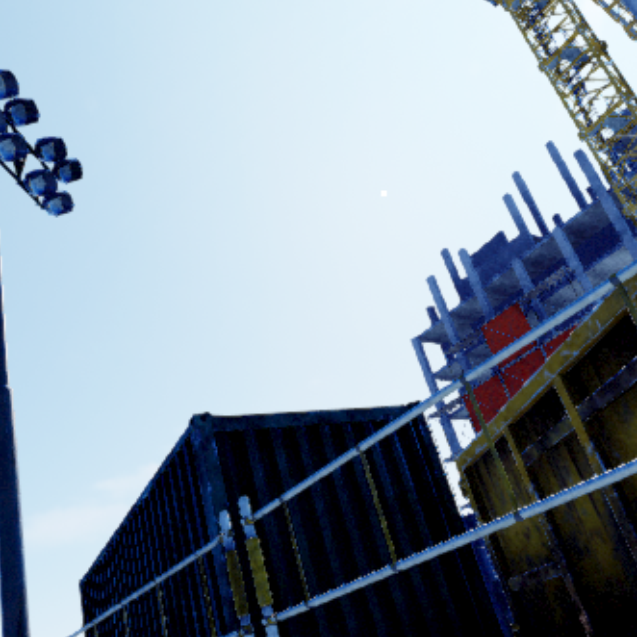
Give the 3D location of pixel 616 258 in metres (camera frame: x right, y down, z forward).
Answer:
(21.33, -4.01, 43.40)

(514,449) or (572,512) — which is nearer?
(572,512)

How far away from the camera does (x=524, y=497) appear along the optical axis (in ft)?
13.4

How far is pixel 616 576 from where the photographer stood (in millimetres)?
3218

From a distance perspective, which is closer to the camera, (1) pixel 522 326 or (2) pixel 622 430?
(2) pixel 622 430

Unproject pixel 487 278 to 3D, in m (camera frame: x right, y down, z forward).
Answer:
(15.41, -3.32, 55.44)

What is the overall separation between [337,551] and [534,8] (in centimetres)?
3975

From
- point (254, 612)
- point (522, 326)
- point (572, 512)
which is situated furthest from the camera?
point (522, 326)

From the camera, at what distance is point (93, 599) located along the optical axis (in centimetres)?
859

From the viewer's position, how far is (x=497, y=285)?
51.0 metres

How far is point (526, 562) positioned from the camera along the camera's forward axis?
4.21m

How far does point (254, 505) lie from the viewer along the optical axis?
5005 mm

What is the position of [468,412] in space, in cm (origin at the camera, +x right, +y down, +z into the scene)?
(1310, 844, 5224)

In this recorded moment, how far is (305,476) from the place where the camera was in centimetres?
536

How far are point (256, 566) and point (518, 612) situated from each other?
240 cm

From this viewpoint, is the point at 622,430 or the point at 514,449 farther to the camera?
the point at 514,449

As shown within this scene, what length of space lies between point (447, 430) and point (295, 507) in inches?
1914

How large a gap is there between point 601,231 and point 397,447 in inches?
1859

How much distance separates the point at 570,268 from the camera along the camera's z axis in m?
44.6

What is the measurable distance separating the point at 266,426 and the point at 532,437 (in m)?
2.42

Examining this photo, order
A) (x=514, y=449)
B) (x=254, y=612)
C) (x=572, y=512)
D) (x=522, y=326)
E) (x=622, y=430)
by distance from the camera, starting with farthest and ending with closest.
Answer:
1. (x=522, y=326)
2. (x=254, y=612)
3. (x=514, y=449)
4. (x=572, y=512)
5. (x=622, y=430)

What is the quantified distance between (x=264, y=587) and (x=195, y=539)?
235 cm

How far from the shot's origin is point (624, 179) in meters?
31.2
